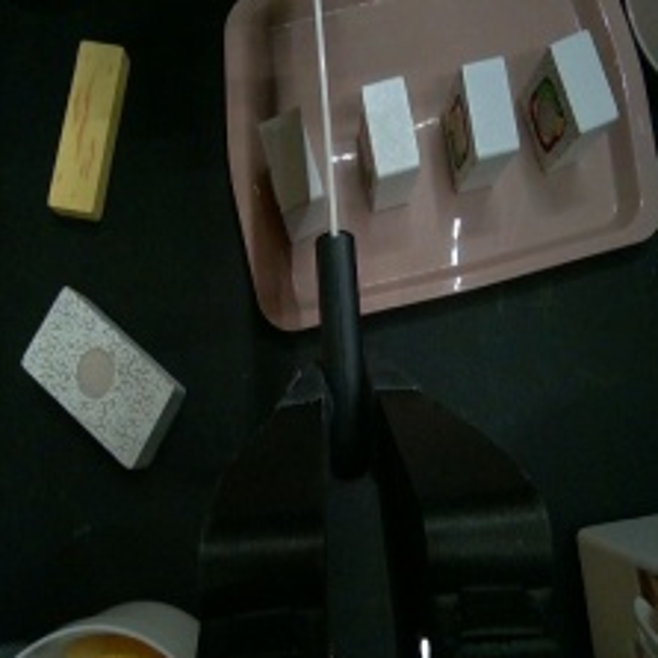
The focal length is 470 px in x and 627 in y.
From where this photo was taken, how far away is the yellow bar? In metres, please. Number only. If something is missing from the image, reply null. 0.254
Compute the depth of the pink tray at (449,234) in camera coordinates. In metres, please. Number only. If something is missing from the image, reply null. 0.246
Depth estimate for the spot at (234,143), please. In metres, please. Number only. 0.249
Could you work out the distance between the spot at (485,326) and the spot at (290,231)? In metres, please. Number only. 0.107
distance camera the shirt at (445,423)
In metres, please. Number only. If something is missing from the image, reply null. null
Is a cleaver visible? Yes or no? No
